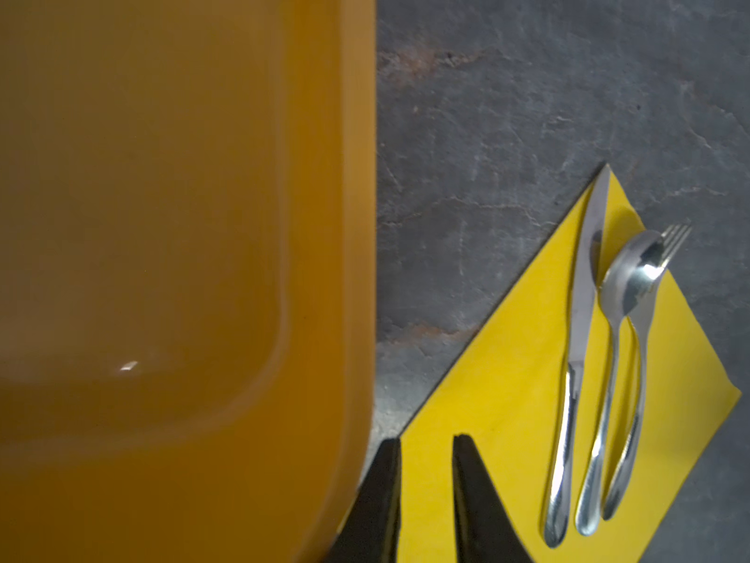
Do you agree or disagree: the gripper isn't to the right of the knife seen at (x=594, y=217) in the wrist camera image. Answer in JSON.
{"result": "agree"}
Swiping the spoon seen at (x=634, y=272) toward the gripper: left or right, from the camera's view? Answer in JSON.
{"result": "left"}
